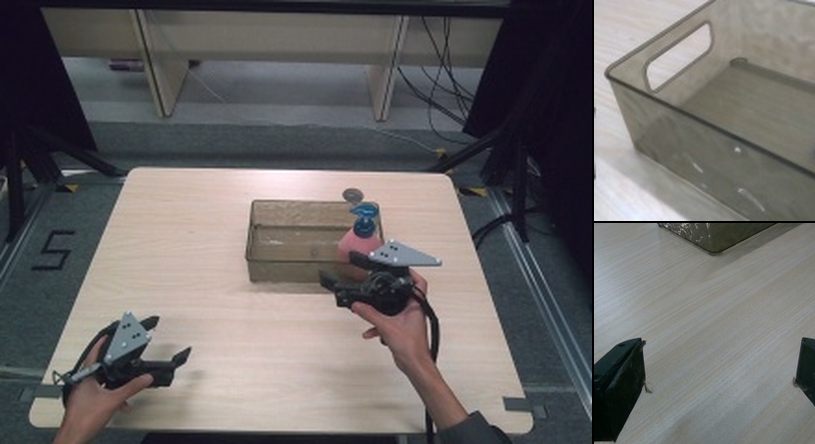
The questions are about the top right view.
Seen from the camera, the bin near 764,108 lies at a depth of 32 centimetres.
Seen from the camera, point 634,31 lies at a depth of 46 centimetres.
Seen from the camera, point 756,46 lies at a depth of 36 centimetres.
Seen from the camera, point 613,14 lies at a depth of 51 centimetres.
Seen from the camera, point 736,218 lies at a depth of 25 centimetres.
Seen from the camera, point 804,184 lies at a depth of 18 centimetres.
